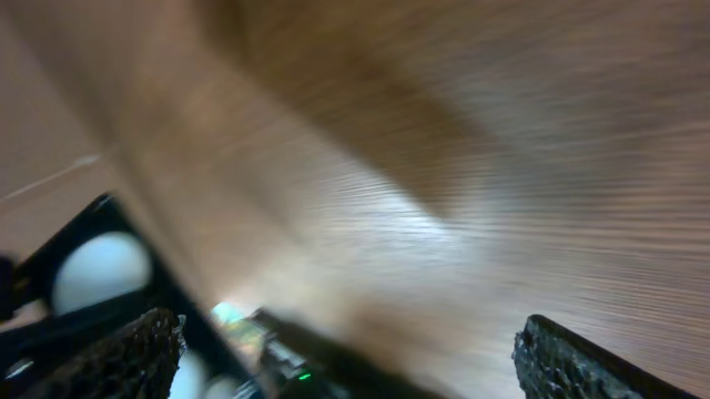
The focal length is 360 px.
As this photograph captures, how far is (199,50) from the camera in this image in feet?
0.70

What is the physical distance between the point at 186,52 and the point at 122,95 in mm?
225

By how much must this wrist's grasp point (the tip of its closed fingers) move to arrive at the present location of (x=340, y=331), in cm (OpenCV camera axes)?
(-1.0, 8.5, 22.8)

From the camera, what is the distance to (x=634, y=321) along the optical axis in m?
0.11

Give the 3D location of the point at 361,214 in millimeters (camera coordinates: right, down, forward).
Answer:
(5, 8, 190)

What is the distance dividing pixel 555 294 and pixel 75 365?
0.458 feet

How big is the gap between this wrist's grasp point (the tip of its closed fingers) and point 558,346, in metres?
0.05

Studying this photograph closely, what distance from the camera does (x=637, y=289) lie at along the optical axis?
0.11 metres

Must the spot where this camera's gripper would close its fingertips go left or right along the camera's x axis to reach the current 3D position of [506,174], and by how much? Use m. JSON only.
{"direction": "right", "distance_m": 0.050}

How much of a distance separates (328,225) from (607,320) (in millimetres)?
145

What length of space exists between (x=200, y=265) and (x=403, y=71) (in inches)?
25.48

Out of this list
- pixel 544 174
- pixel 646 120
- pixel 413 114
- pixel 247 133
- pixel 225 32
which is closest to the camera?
pixel 646 120

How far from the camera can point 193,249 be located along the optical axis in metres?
0.63

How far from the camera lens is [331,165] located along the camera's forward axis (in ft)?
0.60

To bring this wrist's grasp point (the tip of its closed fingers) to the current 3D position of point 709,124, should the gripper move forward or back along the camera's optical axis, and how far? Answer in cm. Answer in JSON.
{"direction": "back", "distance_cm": 1.9}

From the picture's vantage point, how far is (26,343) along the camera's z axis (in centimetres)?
18.0

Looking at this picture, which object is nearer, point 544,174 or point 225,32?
point 544,174

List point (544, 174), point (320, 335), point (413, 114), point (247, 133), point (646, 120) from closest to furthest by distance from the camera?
point (646, 120)
point (544, 174)
point (413, 114)
point (247, 133)
point (320, 335)

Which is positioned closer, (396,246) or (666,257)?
(666,257)

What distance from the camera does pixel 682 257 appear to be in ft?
0.31

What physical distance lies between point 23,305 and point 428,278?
0.822 ft

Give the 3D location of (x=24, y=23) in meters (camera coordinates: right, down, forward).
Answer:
(-0.511, -0.274, 0.560)

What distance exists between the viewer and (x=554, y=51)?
8.8 cm

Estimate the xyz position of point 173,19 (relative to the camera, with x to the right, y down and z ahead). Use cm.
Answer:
(-10.7, -10.8, 21.4)

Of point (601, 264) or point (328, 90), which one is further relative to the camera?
point (328, 90)

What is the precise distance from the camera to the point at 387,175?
0.16 metres

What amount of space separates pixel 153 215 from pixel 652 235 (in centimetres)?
81.1
